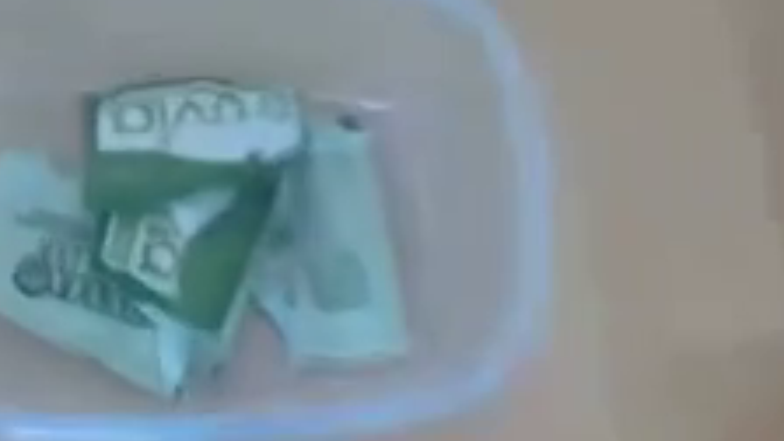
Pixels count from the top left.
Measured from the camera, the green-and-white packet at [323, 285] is 24 cm away.
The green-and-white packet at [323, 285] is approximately 3 cm in width.
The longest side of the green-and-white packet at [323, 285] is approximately 5 cm.
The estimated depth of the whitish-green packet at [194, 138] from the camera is 24 cm.
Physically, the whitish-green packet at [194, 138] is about 5 cm in length.
